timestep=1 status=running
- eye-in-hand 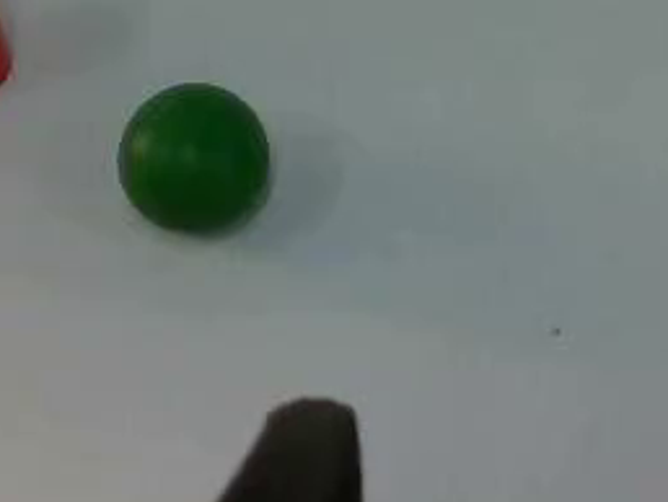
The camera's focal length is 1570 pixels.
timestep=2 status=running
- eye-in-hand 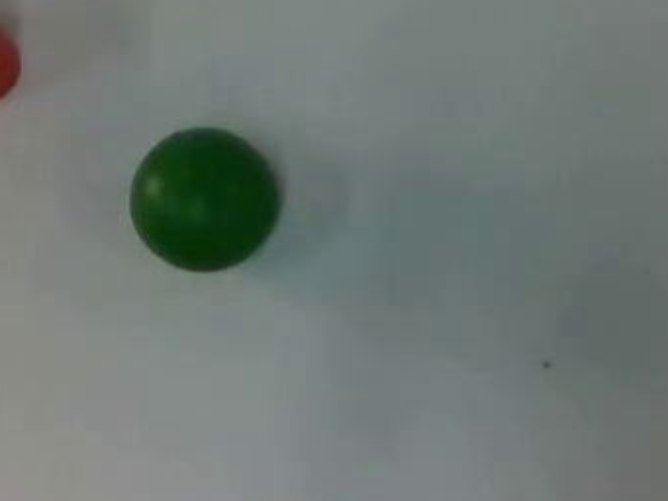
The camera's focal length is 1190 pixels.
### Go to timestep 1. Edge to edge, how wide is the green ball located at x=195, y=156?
Close to 4.4cm.

